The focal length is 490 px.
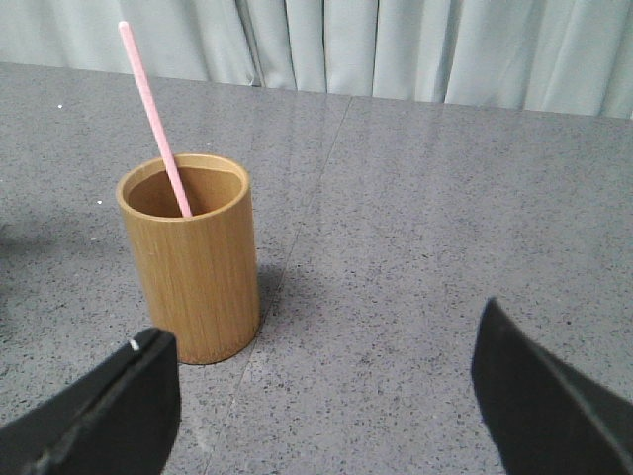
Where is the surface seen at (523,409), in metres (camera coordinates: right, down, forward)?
(0.039, 0.034, 0.091)

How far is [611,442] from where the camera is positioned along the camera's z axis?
66mm

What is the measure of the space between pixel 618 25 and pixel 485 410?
0.692m

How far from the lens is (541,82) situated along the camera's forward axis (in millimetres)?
697

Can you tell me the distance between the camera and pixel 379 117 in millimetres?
696

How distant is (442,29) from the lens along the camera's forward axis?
0.680 metres

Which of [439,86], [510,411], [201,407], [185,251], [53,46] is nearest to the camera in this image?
[510,411]

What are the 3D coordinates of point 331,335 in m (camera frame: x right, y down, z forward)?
(0.014, 0.085, 0.378)

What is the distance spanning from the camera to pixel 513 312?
1.311 feet

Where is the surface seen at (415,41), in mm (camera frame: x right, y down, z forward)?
(147, -265, 703)

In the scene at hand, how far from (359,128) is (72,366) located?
458 millimetres

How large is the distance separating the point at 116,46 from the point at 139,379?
0.826 meters

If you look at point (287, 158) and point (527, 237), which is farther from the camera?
point (287, 158)

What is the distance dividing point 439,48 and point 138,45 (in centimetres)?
46.9

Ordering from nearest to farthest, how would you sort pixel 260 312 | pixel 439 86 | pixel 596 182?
pixel 260 312 → pixel 596 182 → pixel 439 86

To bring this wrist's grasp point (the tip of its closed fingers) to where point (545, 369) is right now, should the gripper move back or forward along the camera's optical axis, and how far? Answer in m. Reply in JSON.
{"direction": "back", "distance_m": 0.029}

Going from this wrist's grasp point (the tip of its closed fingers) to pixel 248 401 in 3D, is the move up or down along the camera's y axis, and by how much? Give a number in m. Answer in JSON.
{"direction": "down", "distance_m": 0.087}

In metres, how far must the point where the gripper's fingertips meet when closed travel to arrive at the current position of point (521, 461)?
0.045

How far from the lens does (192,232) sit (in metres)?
0.288

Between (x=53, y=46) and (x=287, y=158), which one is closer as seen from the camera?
(x=287, y=158)

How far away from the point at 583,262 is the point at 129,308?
40.1 cm

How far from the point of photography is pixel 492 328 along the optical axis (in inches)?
4.22

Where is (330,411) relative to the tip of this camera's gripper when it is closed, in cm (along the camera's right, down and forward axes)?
(0.9, 9.2, 21.1)

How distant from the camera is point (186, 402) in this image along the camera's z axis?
33.2 cm

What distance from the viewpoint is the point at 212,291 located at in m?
0.317

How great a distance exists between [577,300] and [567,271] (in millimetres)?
37

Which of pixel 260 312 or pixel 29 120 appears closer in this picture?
pixel 260 312
